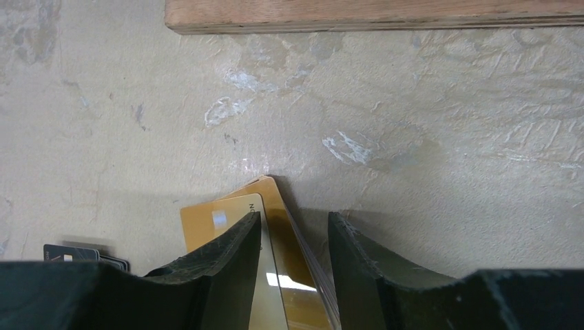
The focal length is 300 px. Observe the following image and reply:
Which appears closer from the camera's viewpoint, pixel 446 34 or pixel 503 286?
pixel 503 286

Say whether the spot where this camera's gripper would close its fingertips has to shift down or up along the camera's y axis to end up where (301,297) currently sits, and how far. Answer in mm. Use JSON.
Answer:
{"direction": "down", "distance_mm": 38}

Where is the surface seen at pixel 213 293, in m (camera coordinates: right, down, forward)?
(-0.018, 0.027, 0.064)

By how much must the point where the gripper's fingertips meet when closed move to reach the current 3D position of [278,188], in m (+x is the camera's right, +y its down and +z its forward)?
(-0.008, -0.016, 0.014)

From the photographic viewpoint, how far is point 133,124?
0.20 metres

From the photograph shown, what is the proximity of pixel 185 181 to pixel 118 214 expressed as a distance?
2.43 inches

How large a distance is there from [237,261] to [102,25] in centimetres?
20.6

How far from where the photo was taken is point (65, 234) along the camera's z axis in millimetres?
222

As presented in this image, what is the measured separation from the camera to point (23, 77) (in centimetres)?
23.3

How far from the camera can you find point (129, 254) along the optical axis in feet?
0.66

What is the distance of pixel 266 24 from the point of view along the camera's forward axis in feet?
0.49

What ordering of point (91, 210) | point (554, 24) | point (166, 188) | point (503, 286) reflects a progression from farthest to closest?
point (91, 210), point (166, 188), point (554, 24), point (503, 286)

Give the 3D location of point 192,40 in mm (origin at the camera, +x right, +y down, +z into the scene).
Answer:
(-63, -78, 179)

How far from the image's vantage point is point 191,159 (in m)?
0.18

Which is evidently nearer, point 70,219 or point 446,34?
point 446,34

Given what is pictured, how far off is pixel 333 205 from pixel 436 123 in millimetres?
62

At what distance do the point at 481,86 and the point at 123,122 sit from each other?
0.685ft

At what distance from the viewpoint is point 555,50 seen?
0.12 meters

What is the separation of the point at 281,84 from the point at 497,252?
0.426 feet

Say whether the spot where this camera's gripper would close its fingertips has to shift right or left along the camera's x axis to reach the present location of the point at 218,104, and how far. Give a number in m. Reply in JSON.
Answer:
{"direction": "left", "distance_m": 0.044}

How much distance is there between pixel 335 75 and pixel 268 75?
1.46 inches

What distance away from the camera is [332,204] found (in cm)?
15.3

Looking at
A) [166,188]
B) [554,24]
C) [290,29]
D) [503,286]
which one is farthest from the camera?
[166,188]

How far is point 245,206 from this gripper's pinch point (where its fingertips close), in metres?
0.03

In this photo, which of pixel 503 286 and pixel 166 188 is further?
pixel 166 188

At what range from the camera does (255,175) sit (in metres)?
0.17

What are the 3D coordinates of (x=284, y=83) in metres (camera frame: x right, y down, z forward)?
(-0.007, -0.046, 0.160)
